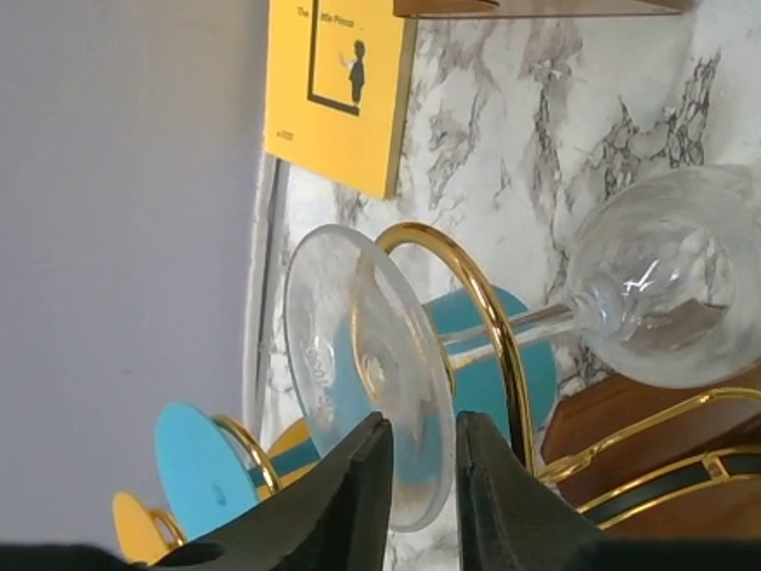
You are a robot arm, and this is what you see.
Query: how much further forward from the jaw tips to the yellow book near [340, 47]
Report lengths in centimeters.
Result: 40.2 centimeters
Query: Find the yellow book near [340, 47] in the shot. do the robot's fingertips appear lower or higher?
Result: lower
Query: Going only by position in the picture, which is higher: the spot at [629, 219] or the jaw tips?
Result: the spot at [629, 219]
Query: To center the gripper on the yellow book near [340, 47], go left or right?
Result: left
